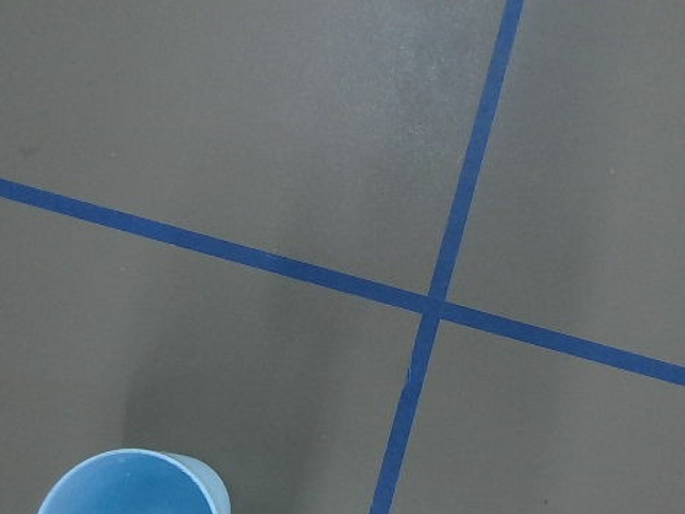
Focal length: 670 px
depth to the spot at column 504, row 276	14.8 inches
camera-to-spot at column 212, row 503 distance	10.9 inches
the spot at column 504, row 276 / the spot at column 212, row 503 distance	7.8 inches
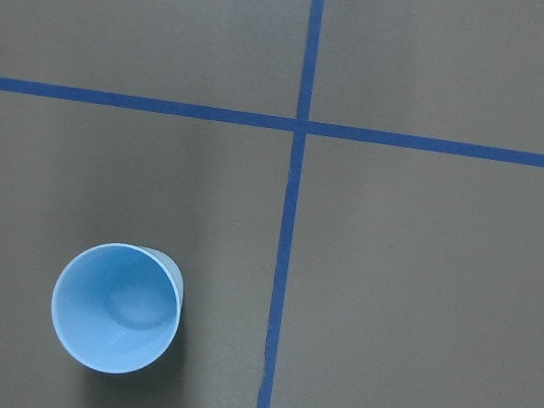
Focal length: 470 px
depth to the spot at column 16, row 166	14.8 inches
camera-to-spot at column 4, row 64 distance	15.1 inches
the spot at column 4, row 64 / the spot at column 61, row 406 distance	11.0 inches
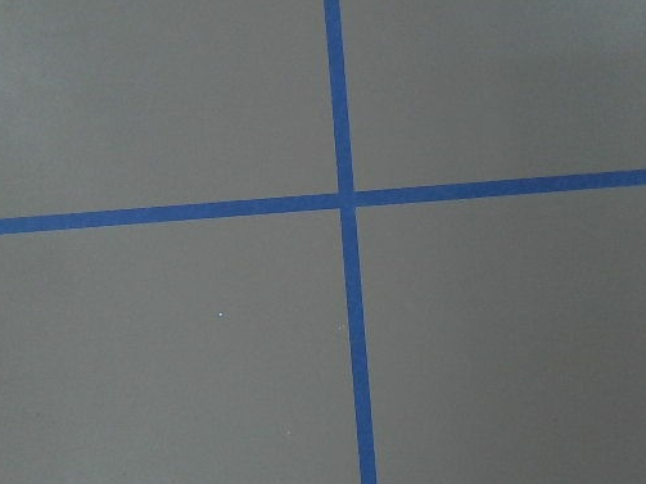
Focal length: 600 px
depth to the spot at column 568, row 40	15.3 inches
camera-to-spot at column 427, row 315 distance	15.0 inches
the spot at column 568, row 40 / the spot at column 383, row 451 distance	11.3 inches
